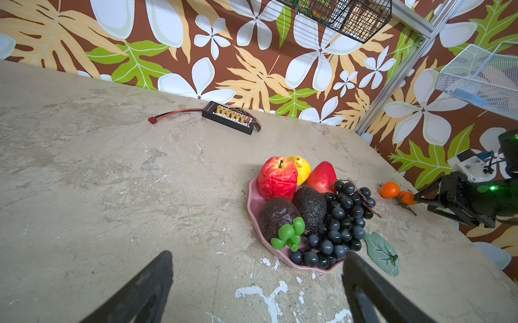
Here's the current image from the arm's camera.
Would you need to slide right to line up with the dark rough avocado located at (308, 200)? Yep.
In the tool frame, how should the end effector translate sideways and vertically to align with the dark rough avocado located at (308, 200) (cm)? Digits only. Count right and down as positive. 8.0, 9.4
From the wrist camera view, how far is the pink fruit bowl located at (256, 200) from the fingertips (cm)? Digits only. 22.0
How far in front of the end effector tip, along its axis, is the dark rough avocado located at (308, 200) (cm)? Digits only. 16.5
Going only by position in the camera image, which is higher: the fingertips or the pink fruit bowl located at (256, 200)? The pink fruit bowl located at (256, 200).
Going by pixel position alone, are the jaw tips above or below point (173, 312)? Above.
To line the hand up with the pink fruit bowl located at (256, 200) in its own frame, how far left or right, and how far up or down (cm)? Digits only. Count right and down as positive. -0.2, 11.3
